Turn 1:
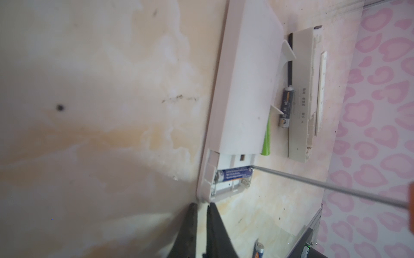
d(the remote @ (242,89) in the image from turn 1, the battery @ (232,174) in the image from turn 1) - 0.05 m
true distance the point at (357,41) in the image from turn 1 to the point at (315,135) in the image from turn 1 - 0.53 m
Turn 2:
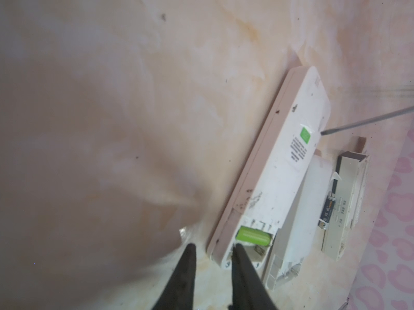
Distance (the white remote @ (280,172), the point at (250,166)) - 0.02 m
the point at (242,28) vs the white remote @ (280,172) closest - the point at (242,28)
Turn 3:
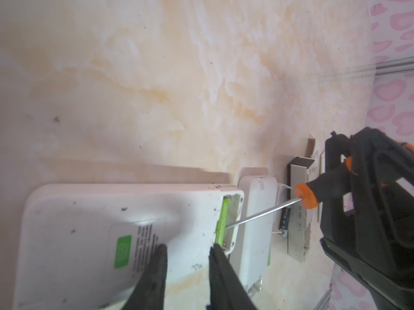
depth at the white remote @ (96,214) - 0.07 m
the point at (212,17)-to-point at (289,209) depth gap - 0.13 m
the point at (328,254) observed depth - 0.18 m
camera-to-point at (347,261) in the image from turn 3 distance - 0.15 m
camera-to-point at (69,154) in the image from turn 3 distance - 0.07 m
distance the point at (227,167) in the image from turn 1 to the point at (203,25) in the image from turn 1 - 0.08 m
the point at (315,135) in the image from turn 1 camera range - 0.31 m
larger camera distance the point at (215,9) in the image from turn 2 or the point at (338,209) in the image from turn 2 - the point at (338,209) in the image from turn 2
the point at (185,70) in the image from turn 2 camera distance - 0.08 m
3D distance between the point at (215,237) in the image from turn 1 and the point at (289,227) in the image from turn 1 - 0.30 m
